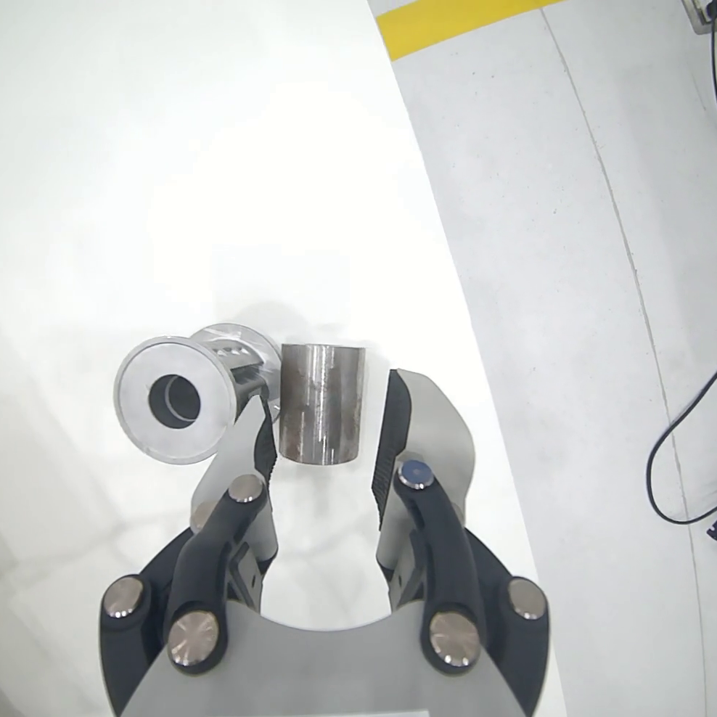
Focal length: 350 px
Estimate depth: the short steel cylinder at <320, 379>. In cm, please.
Looks like 14.1 cm.
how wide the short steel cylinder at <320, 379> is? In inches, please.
Around 1.3 in, I'd say.
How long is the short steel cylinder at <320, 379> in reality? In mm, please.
I'd say 50 mm.
